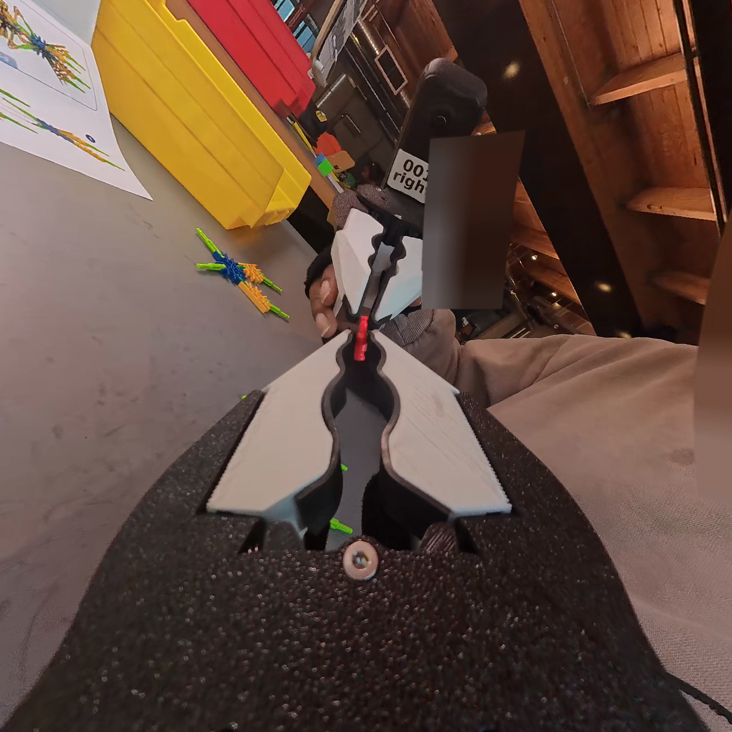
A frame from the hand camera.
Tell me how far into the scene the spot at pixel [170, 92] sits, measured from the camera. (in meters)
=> The camera is 0.302 m from the spot at pixel [170, 92].
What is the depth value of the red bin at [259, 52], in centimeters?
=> Roughly 53.0 cm from the viewpoint.
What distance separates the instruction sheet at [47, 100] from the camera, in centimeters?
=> Its depth is about 23.8 cm.
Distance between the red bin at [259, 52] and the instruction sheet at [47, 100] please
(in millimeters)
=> approx 449 mm
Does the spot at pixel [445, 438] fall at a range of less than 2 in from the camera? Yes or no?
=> No.
